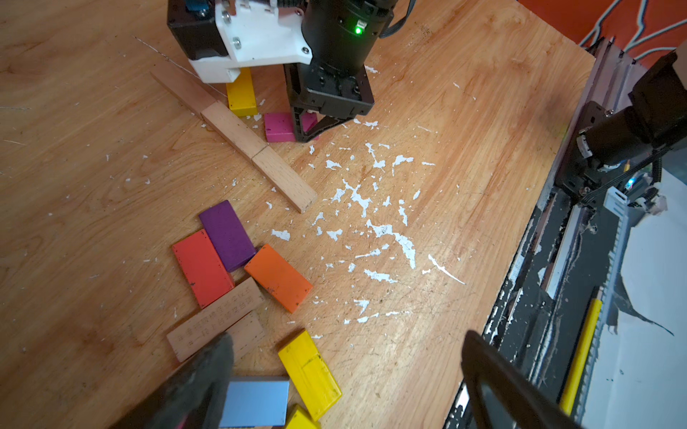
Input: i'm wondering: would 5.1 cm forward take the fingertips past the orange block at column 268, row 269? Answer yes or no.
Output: No
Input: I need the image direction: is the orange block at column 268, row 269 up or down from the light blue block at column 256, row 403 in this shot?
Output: up
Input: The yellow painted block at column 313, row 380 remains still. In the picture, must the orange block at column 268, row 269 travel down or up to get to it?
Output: down
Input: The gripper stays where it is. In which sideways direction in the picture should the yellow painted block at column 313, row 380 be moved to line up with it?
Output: right
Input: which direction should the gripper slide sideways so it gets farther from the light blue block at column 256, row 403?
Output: right
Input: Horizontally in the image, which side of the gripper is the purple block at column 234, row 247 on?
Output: left
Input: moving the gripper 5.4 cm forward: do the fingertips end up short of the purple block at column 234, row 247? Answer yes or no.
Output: Yes
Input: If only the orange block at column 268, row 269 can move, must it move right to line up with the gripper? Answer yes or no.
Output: Yes
